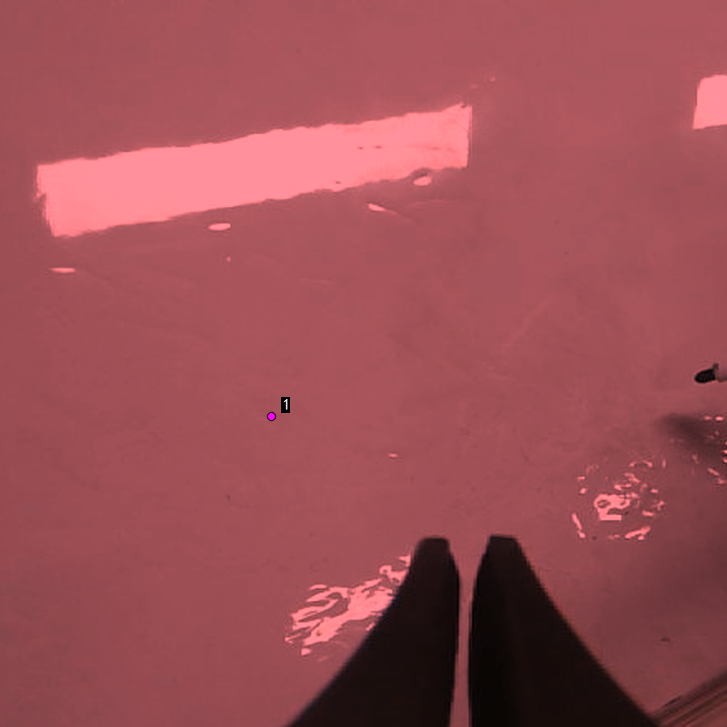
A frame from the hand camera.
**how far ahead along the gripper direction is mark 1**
12.9 cm

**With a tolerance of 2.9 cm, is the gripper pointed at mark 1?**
Nope

